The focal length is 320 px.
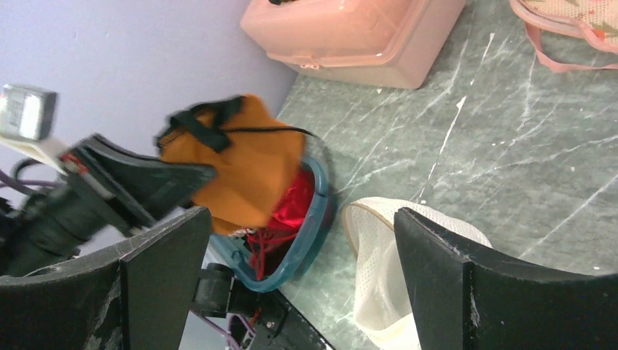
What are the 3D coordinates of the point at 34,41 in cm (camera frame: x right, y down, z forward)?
(-51.0, -24.1, 57.0)

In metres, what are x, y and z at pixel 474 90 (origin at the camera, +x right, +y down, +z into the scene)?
(0.241, -0.126, 0.473)

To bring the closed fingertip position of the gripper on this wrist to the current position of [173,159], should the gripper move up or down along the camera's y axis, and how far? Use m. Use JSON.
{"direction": "up", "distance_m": 0.033}

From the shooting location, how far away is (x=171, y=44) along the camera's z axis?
69.4 cm

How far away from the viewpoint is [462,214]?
0.42 m

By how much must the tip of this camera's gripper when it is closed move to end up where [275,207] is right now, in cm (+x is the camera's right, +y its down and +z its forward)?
(-3.4, 1.6, 17.5)

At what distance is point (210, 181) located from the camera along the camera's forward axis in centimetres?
32.5

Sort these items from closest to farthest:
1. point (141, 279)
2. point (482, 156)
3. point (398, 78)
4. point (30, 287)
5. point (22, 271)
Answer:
point (30, 287), point (141, 279), point (22, 271), point (482, 156), point (398, 78)

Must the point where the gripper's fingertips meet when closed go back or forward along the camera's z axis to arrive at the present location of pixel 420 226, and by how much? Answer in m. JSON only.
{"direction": "back", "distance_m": 0.036}

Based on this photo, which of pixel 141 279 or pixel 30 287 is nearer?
pixel 30 287

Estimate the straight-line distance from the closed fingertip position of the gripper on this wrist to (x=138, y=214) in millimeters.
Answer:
218

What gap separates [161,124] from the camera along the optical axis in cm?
72.3

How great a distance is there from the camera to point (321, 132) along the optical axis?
0.70m

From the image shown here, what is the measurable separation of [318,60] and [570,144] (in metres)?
0.41

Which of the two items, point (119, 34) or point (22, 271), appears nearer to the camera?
point (22, 271)

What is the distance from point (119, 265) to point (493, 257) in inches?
3.84

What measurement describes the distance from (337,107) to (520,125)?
36.6cm

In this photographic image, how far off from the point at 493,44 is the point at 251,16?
47.0 cm

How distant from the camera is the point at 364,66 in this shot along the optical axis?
1.685 feet

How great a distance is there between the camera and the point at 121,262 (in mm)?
81

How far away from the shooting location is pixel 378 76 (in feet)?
1.82

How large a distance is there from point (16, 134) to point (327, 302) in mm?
440

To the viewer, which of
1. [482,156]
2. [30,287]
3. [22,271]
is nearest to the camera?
[30,287]

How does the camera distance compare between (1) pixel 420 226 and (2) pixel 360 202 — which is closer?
(1) pixel 420 226

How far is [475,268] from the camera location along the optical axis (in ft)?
0.25

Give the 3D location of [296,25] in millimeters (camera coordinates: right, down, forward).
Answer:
(-30, -250, 530)

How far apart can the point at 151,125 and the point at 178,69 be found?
0.14 meters
